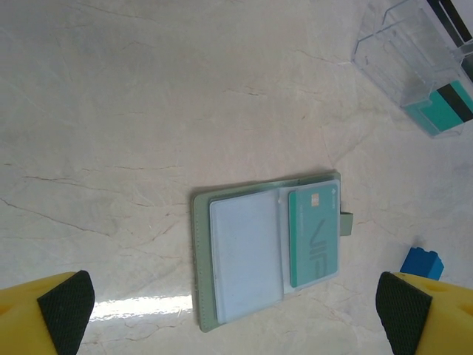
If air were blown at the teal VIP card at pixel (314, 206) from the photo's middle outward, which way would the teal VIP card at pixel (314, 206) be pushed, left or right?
Right.
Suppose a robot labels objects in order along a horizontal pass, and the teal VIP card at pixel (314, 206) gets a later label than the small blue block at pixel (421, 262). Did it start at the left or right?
Right.
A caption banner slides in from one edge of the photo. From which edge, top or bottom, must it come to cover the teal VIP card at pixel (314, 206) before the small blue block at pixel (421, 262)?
Top.
